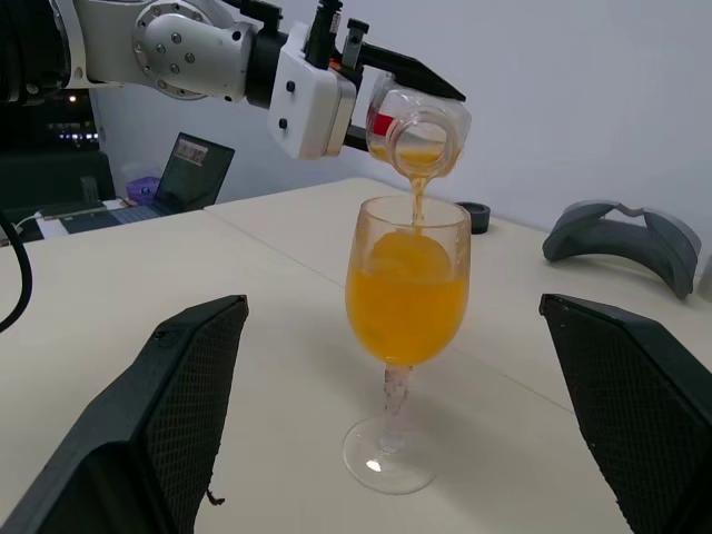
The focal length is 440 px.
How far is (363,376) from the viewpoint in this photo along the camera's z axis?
0.356 meters

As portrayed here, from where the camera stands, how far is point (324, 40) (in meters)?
0.211

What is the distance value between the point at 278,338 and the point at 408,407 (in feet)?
0.440

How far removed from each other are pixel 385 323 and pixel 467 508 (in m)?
0.129

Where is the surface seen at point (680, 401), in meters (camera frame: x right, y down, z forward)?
(0.046, 0.019, 0.061)

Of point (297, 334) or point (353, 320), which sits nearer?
point (353, 320)

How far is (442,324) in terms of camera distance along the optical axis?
0.221m

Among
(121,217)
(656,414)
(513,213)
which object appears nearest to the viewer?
(656,414)

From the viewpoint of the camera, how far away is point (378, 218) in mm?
214

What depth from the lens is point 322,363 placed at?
1.208 feet

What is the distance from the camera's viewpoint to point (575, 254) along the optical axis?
0.562 meters

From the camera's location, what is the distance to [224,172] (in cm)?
89.6

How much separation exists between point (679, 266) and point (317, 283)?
1.304ft

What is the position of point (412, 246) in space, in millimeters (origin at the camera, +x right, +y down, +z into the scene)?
(29, -10, 209)

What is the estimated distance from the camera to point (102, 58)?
25.3 cm

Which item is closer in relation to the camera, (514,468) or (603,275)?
(514,468)

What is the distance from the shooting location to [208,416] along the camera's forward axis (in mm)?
78

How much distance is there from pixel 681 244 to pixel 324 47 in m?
0.455

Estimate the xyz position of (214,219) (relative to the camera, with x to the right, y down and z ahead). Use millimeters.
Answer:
(-207, -70, 659)

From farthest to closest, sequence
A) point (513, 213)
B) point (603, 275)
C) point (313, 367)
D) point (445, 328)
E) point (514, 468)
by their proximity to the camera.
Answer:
1. point (513, 213)
2. point (603, 275)
3. point (313, 367)
4. point (514, 468)
5. point (445, 328)

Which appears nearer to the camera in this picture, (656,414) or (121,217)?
(656,414)

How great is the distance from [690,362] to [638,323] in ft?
0.033

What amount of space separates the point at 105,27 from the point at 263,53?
89 mm
